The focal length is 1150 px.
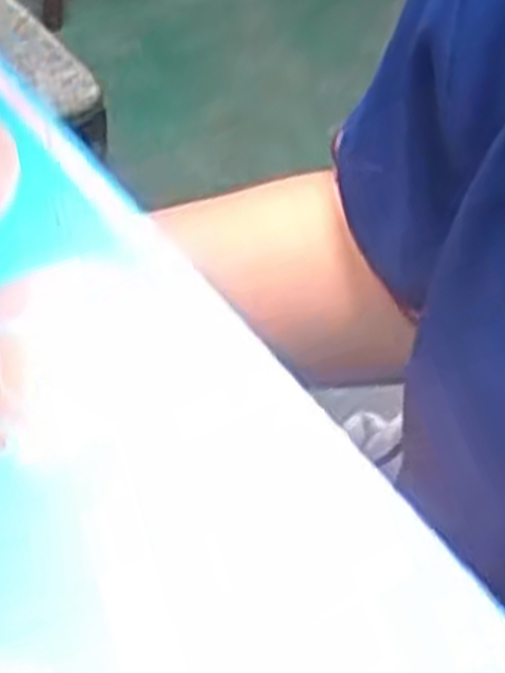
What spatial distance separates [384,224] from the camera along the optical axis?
393 mm

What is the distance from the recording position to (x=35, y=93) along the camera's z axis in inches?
27.58

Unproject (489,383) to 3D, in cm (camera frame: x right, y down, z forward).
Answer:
(6.5, 1.2, 32.8)

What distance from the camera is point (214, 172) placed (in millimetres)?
1402

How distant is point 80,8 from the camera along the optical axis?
1.483 m

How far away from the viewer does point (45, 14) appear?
141.7 cm

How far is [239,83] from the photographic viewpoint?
1503 mm

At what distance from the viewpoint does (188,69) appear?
4.936 ft

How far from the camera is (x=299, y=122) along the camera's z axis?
147.0 cm

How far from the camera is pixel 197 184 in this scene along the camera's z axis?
1394 millimetres

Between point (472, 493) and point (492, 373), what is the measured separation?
0.043 m

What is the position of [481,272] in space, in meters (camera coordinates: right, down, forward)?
(0.061, -0.018, 0.314)

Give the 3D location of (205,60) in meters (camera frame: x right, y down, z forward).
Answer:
(-0.063, -0.372, 1.519)
